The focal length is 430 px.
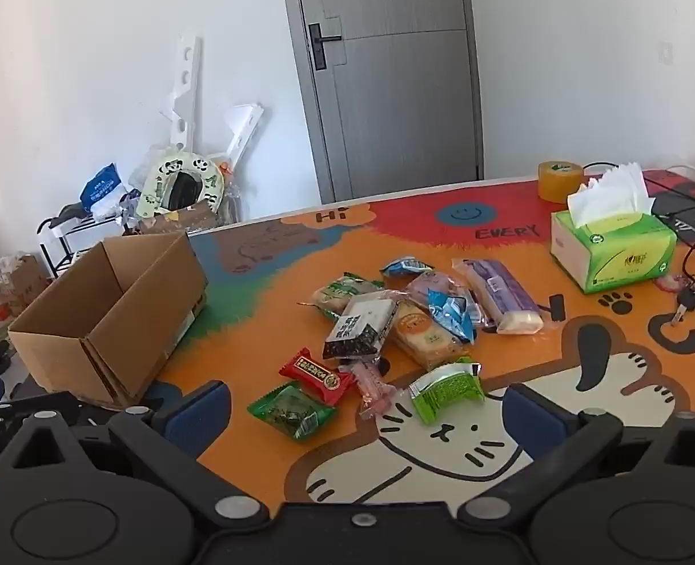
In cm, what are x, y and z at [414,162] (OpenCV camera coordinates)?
(33.5, -60.8, 209.3)

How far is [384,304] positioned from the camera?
0.39 m

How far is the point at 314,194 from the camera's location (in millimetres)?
2139

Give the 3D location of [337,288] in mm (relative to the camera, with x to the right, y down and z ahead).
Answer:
(-11, 7, 465)

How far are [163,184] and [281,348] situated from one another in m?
1.55

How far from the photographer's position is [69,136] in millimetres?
1846

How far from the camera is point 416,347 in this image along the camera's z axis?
0.36 meters

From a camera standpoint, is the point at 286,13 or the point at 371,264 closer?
the point at 371,264

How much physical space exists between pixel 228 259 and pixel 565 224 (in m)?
0.46

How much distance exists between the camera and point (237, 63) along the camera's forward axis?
1.77 meters

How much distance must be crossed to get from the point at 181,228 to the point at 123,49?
3.195 ft

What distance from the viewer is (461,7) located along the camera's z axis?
5.540 ft

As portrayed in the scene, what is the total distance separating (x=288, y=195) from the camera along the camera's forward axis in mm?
2129

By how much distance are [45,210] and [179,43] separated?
126.2 cm

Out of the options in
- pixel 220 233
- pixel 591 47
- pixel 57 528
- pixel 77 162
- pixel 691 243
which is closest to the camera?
pixel 57 528

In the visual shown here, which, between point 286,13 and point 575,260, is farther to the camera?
point 286,13

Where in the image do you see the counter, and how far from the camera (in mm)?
(260, 467), 306 mm

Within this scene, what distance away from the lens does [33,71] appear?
162.5 centimetres
